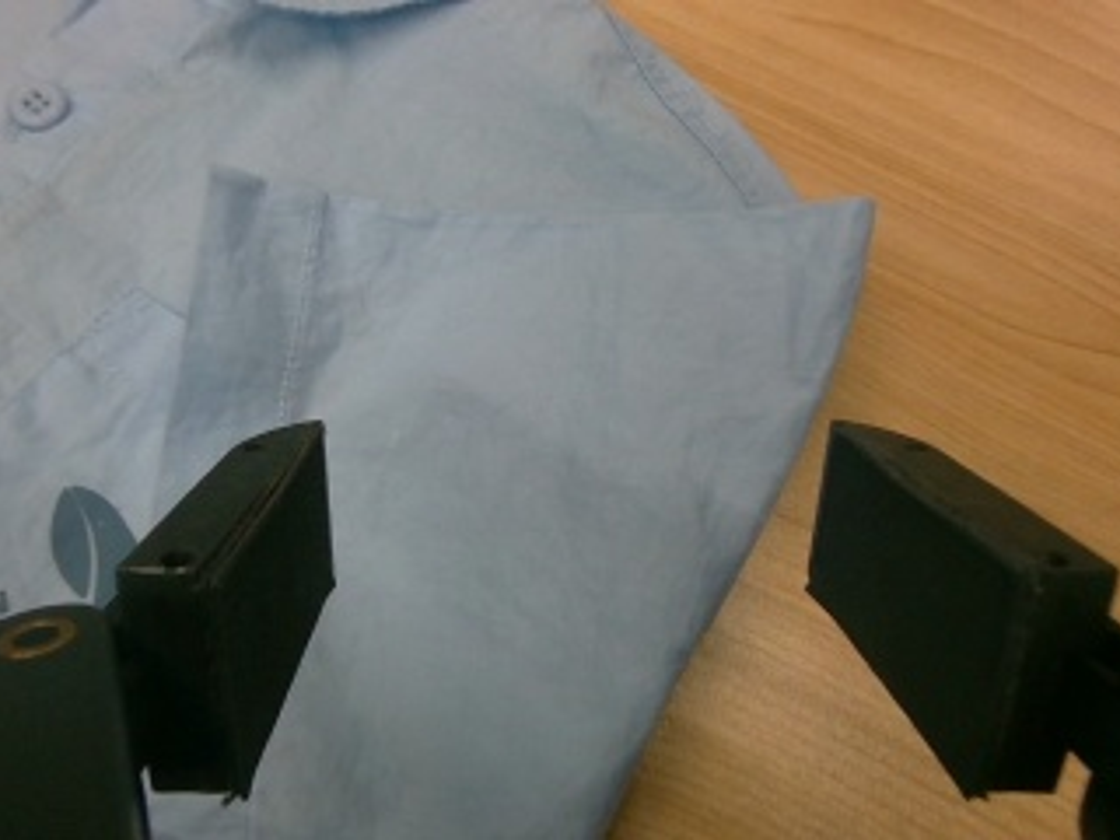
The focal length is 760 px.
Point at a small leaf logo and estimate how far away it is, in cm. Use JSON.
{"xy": [92, 540], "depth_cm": 14.3}
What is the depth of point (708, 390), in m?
0.147
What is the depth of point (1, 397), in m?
0.152
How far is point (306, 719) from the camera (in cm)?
13.4
